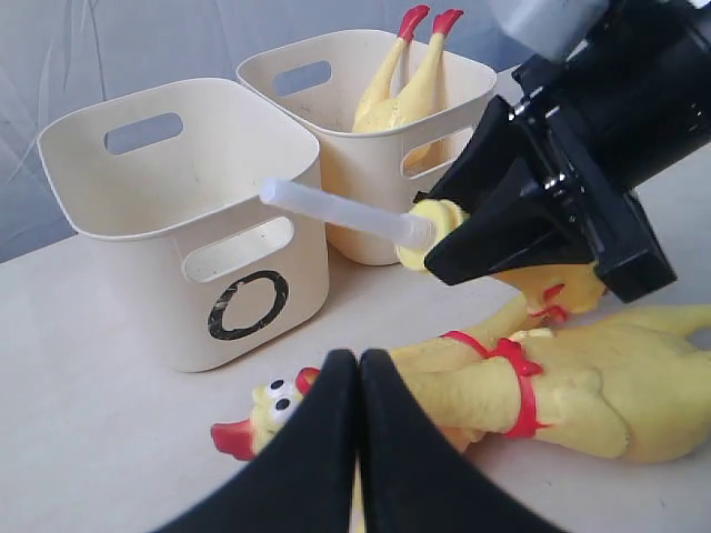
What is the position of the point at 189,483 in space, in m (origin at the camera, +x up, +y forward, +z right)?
(-0.157, 0.357, -0.107)

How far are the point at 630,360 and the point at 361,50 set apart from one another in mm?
445

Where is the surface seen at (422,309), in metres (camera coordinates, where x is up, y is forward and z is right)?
(-0.058, 0.462, 0.058)

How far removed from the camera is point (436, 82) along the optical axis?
533 mm

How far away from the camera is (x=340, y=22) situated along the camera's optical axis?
2.572ft

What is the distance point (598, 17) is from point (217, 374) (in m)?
0.348

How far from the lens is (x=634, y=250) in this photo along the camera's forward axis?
0.184 m

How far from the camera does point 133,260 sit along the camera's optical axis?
34.1cm

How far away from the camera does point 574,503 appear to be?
1.073 feet

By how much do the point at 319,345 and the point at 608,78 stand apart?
29.5cm

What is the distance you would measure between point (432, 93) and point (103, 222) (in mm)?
324

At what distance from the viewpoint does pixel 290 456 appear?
0.248 feet

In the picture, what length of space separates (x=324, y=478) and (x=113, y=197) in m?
0.505

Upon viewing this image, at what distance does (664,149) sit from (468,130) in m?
0.256

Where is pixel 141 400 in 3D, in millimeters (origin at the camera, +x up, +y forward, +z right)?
(-119, 411, -159)

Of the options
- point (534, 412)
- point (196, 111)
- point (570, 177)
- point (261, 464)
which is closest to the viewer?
point (261, 464)

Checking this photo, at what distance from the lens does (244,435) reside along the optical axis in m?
0.246

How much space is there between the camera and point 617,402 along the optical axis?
291 mm

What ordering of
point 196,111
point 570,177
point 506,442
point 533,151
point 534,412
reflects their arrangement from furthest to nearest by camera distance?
1. point 196,111
2. point 506,442
3. point 534,412
4. point 533,151
5. point 570,177

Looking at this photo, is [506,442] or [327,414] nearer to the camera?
[327,414]

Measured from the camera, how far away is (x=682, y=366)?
11.85 inches

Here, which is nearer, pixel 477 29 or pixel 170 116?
pixel 170 116
